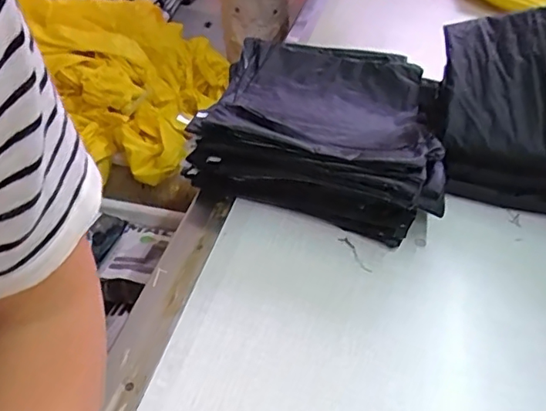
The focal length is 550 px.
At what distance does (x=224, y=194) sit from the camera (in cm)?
68.9

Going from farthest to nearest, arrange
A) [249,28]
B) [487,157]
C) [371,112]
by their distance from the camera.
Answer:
1. [249,28]
2. [371,112]
3. [487,157]

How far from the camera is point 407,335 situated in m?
0.57

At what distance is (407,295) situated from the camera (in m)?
0.60

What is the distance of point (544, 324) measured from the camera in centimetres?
59.3

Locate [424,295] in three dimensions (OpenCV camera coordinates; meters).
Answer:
(0.168, 0.100, 0.607)

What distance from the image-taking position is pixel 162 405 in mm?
477

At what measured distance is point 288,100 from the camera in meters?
0.82

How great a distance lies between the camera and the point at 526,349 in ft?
1.86

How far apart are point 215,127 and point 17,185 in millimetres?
424

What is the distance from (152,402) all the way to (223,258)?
18.0 centimetres

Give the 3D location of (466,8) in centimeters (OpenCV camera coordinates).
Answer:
(43.1, -44.0, 122.0)

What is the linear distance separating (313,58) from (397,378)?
1.788ft

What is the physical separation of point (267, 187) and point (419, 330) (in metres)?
0.24

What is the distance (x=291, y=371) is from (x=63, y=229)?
11.83 inches

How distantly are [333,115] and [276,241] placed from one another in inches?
9.10

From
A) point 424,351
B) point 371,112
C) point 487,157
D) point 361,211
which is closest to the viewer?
point 424,351

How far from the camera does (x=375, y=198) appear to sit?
634mm

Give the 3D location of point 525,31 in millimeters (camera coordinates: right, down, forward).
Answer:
(410, -282, 886)

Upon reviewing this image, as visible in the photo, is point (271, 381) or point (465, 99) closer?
point (271, 381)

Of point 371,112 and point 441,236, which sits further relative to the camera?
point 371,112

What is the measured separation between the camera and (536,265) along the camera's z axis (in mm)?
651
